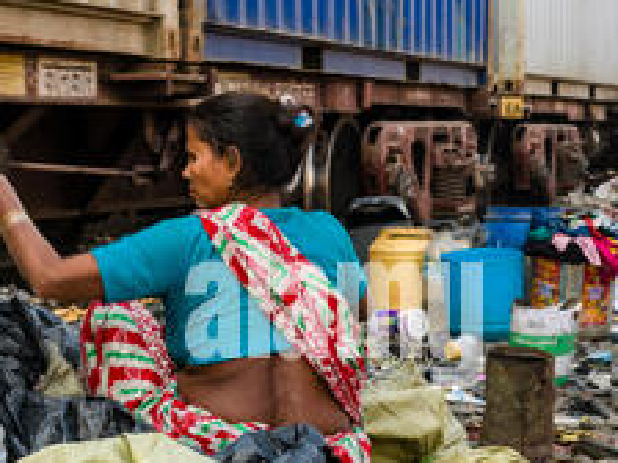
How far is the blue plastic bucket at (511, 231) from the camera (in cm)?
731.6
